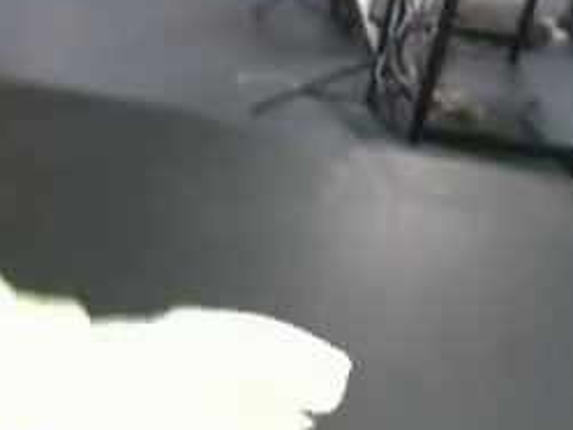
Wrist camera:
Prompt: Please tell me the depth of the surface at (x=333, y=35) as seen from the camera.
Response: 328.3 cm

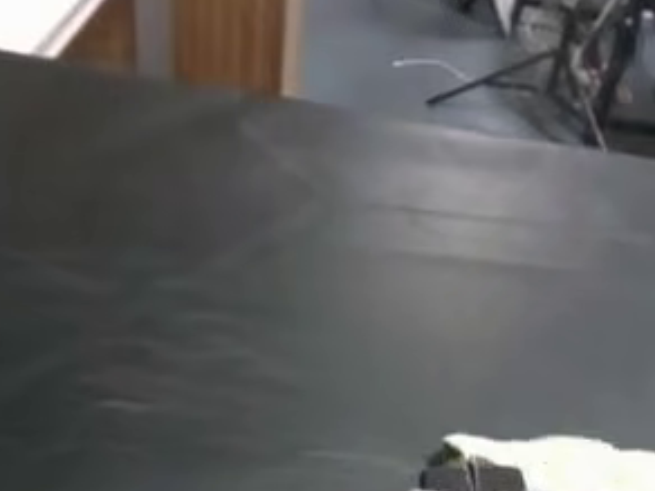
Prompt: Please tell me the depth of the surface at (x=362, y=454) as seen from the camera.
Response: 20.4 cm

